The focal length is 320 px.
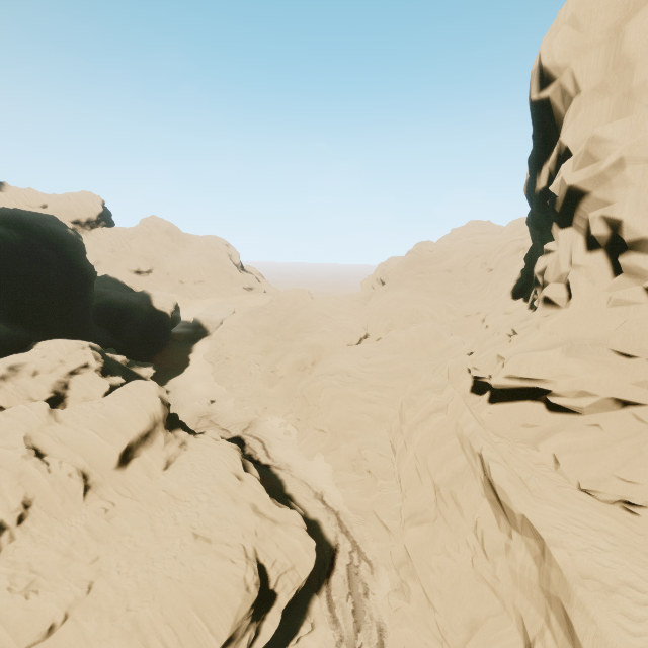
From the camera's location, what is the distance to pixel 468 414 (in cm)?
1258

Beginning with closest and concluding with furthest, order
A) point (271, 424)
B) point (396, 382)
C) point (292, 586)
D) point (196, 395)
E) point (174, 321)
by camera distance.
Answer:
point (292, 586) → point (396, 382) → point (271, 424) → point (196, 395) → point (174, 321)

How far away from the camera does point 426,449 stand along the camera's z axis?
1442cm

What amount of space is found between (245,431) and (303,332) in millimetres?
15551

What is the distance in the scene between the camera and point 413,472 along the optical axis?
15.0m

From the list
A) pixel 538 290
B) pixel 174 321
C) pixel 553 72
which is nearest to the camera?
pixel 553 72

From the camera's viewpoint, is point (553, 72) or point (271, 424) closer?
point (553, 72)

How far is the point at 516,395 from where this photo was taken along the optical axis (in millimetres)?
12938

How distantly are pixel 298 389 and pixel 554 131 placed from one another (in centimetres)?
3443

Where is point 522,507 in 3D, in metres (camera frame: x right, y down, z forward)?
(5.58, 5.16, 9.09)

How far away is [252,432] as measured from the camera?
41.8 metres

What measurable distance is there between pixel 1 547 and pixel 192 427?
2663 centimetres

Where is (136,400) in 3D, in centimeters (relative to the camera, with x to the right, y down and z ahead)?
(-1554, 633, 2681)

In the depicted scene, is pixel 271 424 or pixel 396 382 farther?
pixel 271 424

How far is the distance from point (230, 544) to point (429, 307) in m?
35.1

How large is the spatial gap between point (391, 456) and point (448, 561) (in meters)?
16.7

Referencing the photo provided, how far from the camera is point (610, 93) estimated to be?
9.66m

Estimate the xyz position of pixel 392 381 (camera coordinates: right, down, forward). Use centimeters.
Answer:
(737, 617, 3494)

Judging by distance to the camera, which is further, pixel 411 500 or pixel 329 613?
pixel 329 613

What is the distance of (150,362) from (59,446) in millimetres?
36389

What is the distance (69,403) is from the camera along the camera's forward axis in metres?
35.4

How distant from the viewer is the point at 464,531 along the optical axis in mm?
11969

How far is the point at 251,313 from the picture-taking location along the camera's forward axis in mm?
59375
